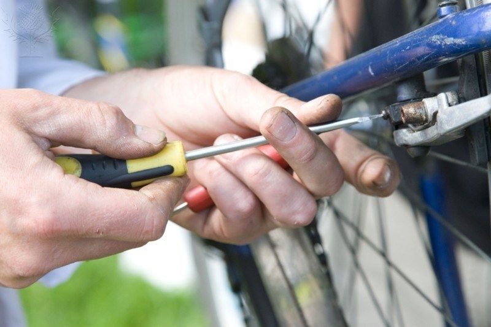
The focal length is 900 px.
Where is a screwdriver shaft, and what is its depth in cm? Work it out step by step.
Position in the image: (262, 140)
Endpoints: (185, 157), (380, 115)
Size in the image = √((380 − 185)² + (157 − 115)²) = 199 px
Real size ≈ 10.6 cm
Distance = focal length × real size / size in the image = 900 × 10.6 / 199 = 47.9 cm
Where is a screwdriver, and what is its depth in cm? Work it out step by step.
Position in the image: (167, 159)
Endpoints: (67, 171), (381, 115)
Size in the image = √((381 − 67)² + (171 − 115)²) = 319 px
Real size ≈ 16.8 cm
Distance = focal length × real size / size in the image = 900 × 16.8 / 319 = 47.4 cm
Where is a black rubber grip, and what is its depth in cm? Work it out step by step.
Position in the image: (115, 170)
Endpoints: (67, 156), (171, 173)
Size in the image = √((171 − 67)² + (173 − 156)²) = 105 px
Real size ≈ 5.6 cm
Distance = focal length × real size / size in the image = 900 × 5.6 / 105 = 48.0 cm
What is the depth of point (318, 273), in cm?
62.5
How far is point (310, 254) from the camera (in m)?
0.628
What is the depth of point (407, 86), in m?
0.476
